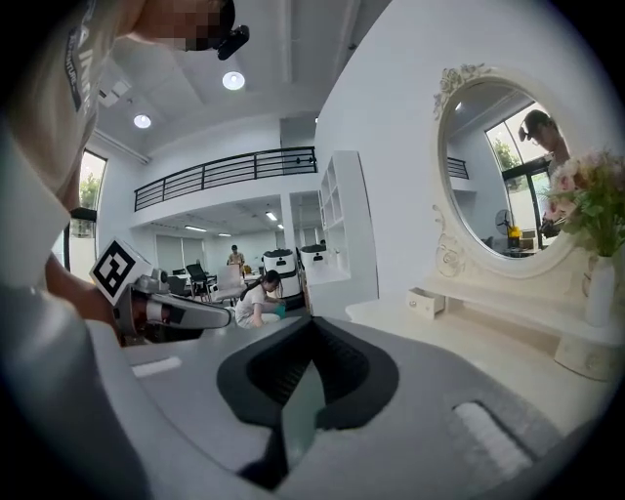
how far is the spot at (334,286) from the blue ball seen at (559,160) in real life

no blue ball in this image

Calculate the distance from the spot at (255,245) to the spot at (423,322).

6.04 meters

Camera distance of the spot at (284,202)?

3.17 meters

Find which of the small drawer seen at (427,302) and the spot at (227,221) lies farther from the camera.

the spot at (227,221)

